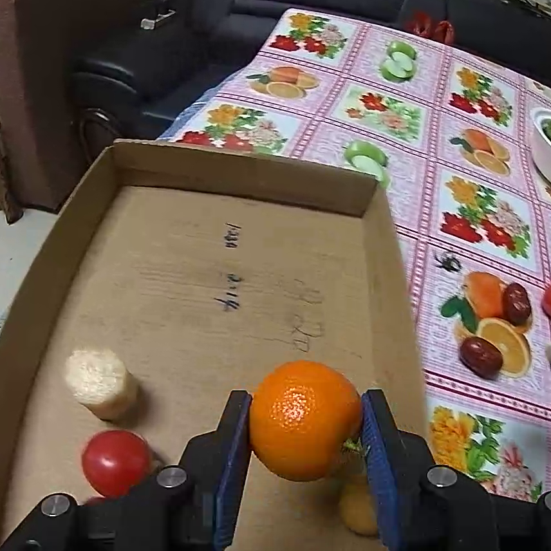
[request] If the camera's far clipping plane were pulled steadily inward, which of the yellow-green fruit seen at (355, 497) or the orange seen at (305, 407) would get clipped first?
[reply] The yellow-green fruit.
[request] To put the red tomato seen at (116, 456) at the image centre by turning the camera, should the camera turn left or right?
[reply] Left.
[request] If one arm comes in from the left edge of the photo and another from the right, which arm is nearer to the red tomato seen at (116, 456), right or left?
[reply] Left.
